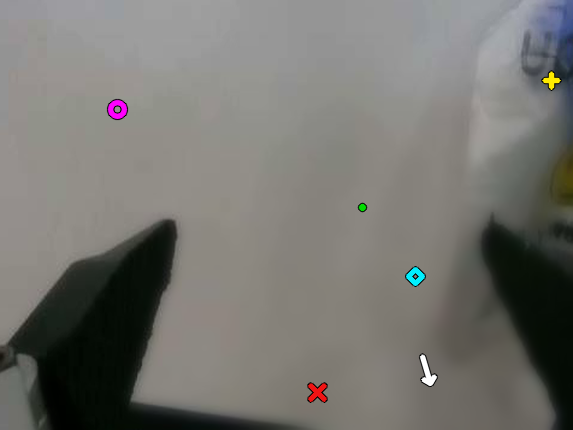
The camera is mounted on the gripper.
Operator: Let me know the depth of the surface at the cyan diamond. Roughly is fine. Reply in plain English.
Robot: From the lens, the surface at the cyan diamond is about 0.48 m away.
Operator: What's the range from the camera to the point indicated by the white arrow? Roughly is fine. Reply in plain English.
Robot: The estimated depth of the point indicated by the white arrow from the camera is 0.51 m.
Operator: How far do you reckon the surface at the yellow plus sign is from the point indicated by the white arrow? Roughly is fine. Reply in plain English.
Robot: The real-world distance between the surface at the yellow plus sign and the point indicated by the white arrow is approximately 0.30 m.
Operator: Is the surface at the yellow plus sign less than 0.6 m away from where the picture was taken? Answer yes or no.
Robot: yes
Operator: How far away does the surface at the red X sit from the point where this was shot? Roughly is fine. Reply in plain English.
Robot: The surface at the red X sits 0.52 m from the camera.
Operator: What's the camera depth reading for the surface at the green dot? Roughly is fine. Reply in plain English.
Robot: The range from the camera to the surface at the green dot is 0.46 m.
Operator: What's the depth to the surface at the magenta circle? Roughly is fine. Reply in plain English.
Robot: The camera sees the surface at the magenta circle at a depth of 0.47 m.
